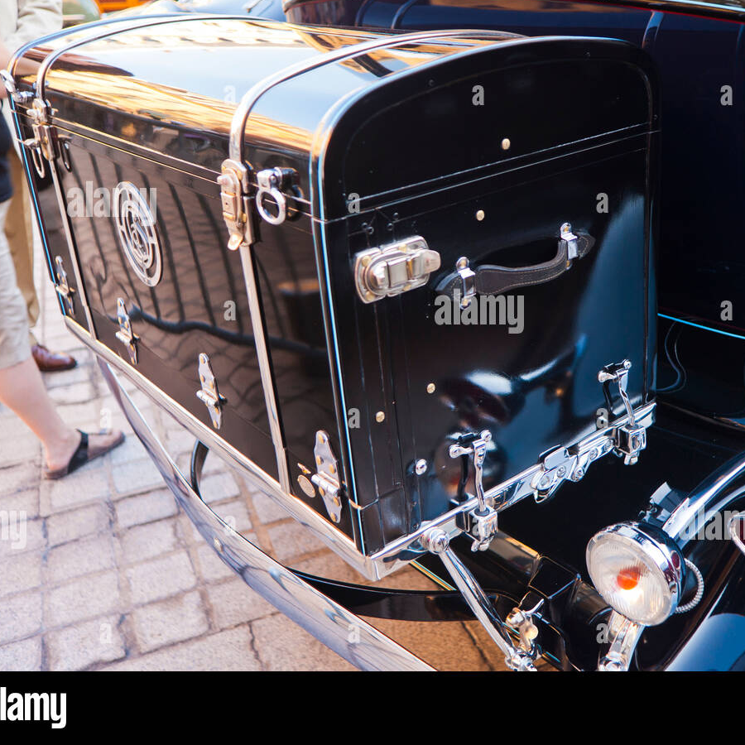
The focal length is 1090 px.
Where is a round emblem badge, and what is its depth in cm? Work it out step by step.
Location: (137, 233)
Opposite edges: (122, 182), (153, 285)
Size in the image = sqrt((153 - 122)^2 + (285 - 182)^2) = 108 px
Actual size: about 13.1 cm
Depth = focal length * actual size / size in the image = 1090 * 13.1 / 108 = 132.2 cm
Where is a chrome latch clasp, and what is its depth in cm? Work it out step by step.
Location: (483, 508)
Opposite edges: (474, 439), (483, 550)
Size in the image = sqrt((483 - 474)^2 + (550 - 439)^2) = 111 px
Actual size: about 12.0 cm
Depth = focal length * actual size / size in the image = 1090 * 12.0 / 111 = 117.8 cm
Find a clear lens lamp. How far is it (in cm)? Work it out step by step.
Location: (636, 572)
Opposite edges: (602, 530), (669, 615)
Size in the image = sqrt((669 - 602)^2 + (615 - 530)^2) = 108 px
Actual size: about 10.8 cm
Depth = focal length * actual size / size in the image = 1090 * 10.8 / 108 = 109.0 cm
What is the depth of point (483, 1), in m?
1.445
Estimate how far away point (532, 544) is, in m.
1.338
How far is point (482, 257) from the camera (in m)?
1.118
